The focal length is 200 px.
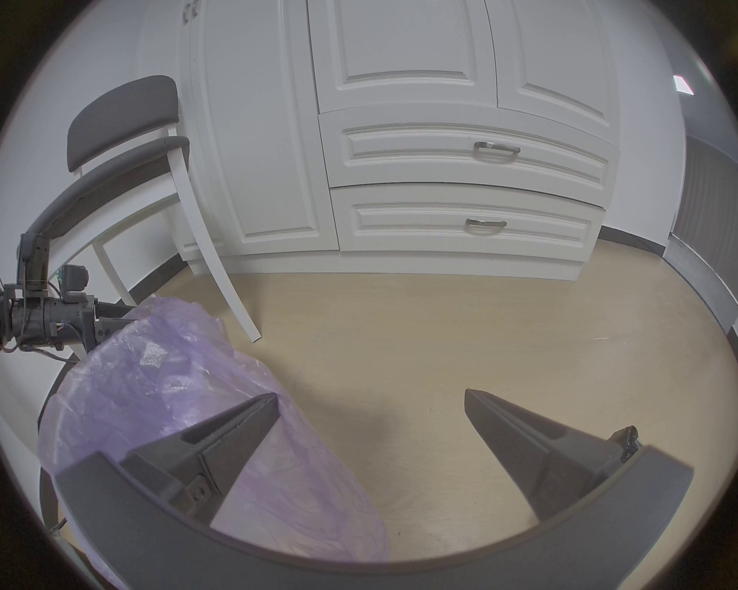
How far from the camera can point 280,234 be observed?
577 mm

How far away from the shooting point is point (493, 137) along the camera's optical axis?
0.321 meters

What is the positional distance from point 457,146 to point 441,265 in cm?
31.8

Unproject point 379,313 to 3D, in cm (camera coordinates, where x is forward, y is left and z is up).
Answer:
(47.5, -2.4, -4.3)

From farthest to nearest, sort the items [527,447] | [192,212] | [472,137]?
1. [472,137]
2. [192,212]
3. [527,447]

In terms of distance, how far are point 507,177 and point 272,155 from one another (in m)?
0.588

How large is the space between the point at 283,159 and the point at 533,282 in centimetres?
80.0

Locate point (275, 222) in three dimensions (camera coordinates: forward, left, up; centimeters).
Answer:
(55.0, 28.3, 22.0)

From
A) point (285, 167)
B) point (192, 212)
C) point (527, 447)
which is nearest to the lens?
point (527, 447)

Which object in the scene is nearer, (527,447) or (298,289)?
(527,447)

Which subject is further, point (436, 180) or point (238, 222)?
point (238, 222)

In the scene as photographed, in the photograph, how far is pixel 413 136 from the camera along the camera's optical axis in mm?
361

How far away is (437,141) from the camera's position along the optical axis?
35.6cm

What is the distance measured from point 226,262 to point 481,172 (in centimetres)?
90.4

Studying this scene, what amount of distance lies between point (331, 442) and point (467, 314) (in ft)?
1.273

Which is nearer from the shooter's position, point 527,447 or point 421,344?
point 527,447

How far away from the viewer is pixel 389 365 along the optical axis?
359mm

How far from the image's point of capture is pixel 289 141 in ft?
1.311

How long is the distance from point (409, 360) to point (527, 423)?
1.056ft

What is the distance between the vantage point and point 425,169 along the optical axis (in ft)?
1.316

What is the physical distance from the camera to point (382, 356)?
37.6 cm

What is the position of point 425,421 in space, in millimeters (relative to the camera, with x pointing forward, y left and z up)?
(269, -87, -193)

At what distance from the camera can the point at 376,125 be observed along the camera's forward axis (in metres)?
0.356
